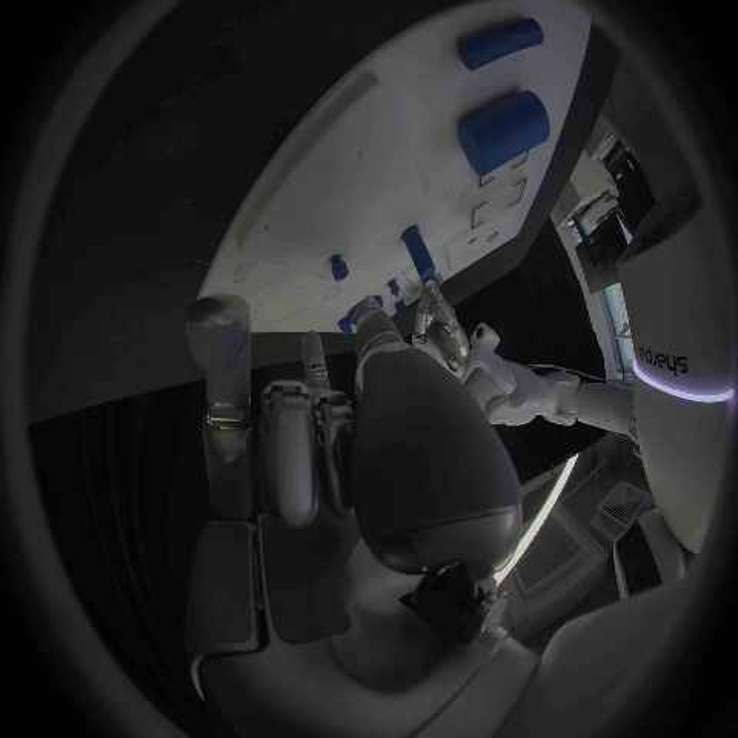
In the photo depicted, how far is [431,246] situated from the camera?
0.243 m

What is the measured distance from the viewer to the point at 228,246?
112 mm

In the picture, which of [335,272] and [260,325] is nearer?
[335,272]

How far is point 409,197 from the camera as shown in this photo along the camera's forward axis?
0.434 ft

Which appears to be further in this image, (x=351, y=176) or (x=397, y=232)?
(x=397, y=232)

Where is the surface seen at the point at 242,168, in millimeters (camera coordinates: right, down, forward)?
(-66, -87, 80)

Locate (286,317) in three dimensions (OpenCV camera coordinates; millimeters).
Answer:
(-95, -50, 243)

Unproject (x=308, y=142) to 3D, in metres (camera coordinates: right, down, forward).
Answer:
(-0.027, -0.088, 0.075)

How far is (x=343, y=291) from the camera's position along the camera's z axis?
25.4 centimetres

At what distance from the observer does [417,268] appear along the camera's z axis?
0.560ft

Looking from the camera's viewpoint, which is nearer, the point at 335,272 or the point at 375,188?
the point at 375,188

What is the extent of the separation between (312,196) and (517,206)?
0.935 ft

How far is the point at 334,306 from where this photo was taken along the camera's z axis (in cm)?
28.1

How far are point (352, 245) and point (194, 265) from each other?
12.4 cm

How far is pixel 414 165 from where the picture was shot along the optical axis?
0.346 ft

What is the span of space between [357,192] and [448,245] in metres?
0.188

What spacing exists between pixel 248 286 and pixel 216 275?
33 mm

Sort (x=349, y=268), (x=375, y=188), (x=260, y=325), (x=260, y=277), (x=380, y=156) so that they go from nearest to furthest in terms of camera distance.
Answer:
1. (x=380, y=156)
2. (x=375, y=188)
3. (x=260, y=277)
4. (x=349, y=268)
5. (x=260, y=325)

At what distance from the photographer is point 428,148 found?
0.109 metres

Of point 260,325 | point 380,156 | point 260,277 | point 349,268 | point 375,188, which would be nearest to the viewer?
point 380,156

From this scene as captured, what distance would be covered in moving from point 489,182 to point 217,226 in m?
0.222

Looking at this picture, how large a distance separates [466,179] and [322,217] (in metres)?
0.142

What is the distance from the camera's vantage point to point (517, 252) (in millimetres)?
434
